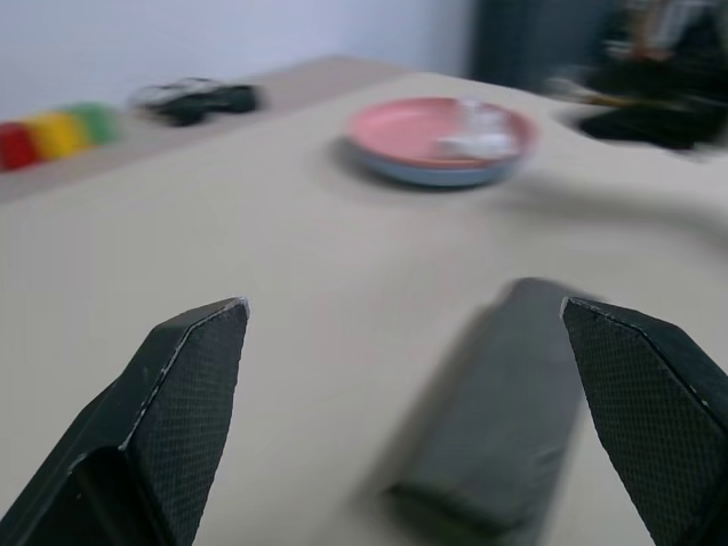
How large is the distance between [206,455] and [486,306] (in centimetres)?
23.5

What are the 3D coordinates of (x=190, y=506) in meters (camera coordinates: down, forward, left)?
(0.036, 0.069, 0.027)

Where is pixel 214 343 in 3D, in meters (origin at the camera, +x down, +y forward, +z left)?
(0.013, 0.083, 0.027)

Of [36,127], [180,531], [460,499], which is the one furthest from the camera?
[36,127]

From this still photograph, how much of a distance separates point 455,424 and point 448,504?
0.117 feet

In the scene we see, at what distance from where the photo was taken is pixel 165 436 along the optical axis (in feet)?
0.208

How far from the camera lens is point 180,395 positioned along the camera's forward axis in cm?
6.8

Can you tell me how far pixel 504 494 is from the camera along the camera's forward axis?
0.158m

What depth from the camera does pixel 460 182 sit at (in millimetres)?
394

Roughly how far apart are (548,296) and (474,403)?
3.36 inches

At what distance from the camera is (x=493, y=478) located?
163mm

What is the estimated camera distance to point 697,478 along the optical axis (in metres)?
0.060

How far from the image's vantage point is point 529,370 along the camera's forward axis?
0.664 ft

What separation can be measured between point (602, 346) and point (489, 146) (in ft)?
1.314

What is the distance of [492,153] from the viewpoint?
444 mm

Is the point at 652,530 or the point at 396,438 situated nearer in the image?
the point at 652,530

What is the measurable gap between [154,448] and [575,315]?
3.27 inches

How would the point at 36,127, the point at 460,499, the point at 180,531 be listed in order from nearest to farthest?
the point at 180,531 → the point at 460,499 → the point at 36,127

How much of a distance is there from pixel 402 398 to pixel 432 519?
70 mm

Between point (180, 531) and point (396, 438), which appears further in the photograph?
point (396, 438)

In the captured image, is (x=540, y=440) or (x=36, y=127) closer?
(x=540, y=440)

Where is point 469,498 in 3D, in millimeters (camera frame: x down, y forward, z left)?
(79, 156, -37)

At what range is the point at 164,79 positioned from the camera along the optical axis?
2.105ft
